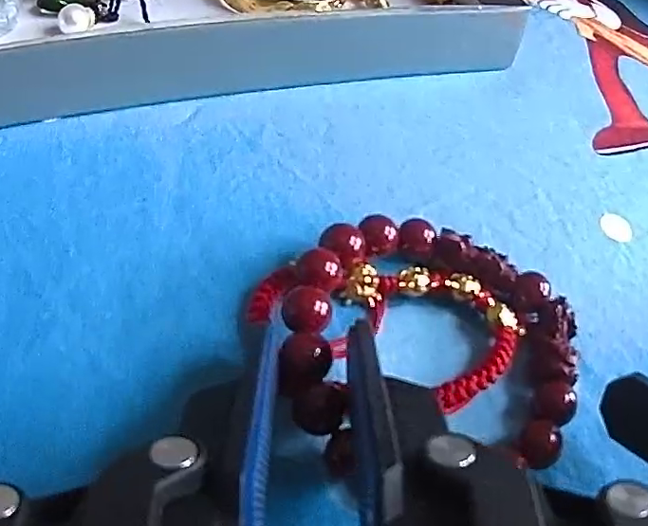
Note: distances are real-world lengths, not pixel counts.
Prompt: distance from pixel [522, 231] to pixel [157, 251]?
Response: 11.3 cm

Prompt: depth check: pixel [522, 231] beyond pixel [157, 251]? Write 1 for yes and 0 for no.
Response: 1

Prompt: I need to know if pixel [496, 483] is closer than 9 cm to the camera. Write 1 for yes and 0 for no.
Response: 1

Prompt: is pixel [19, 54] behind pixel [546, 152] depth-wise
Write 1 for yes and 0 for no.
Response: 0

